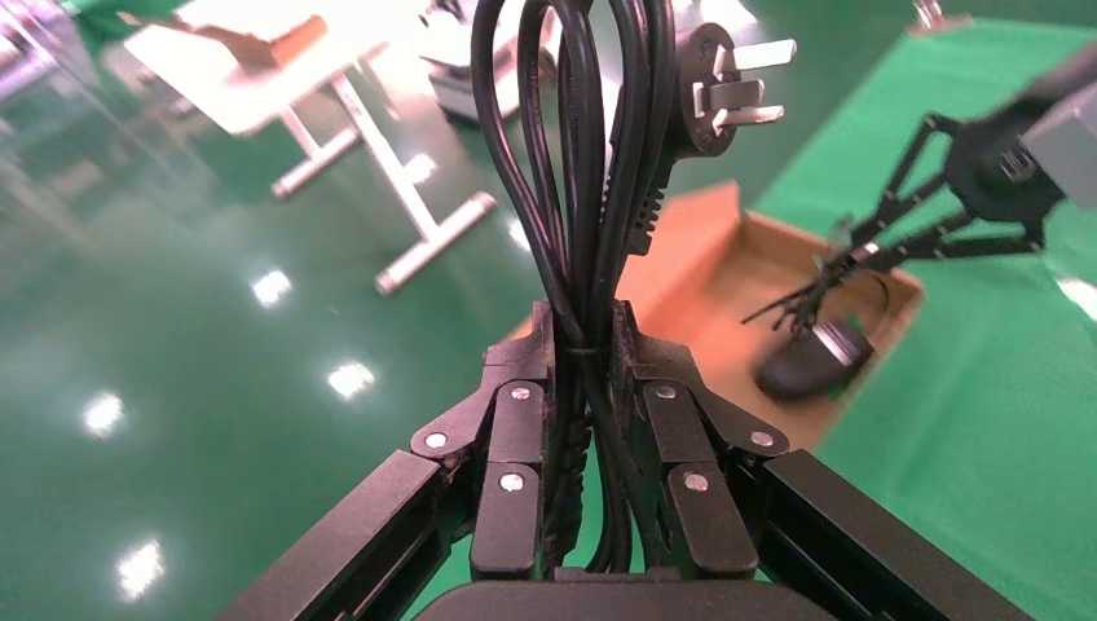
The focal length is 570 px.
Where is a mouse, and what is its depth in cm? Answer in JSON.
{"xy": [813, 362], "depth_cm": 47.3}
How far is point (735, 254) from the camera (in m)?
0.589
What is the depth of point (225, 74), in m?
1.320
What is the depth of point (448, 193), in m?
2.007
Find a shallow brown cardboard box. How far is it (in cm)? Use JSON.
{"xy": [728, 259], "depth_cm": 58.7}
